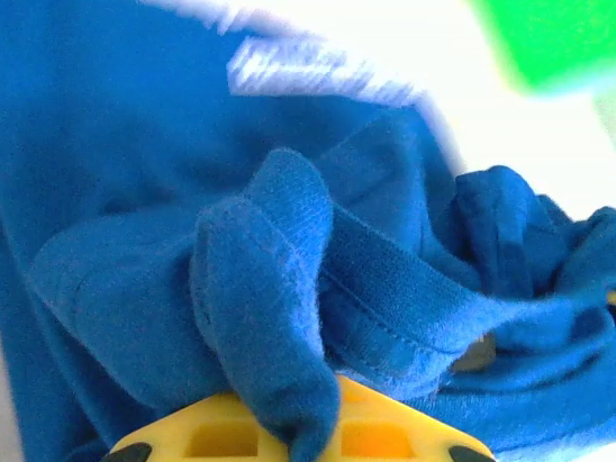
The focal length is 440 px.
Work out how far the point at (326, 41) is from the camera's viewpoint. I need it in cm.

25.8 cm.

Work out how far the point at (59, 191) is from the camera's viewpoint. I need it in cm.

14.6 cm.

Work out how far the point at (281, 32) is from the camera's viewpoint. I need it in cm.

23.6 cm.

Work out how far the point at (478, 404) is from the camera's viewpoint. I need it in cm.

14.4 cm.

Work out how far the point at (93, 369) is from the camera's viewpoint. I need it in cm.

13.1 cm.

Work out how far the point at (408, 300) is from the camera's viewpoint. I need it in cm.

8.6 cm.

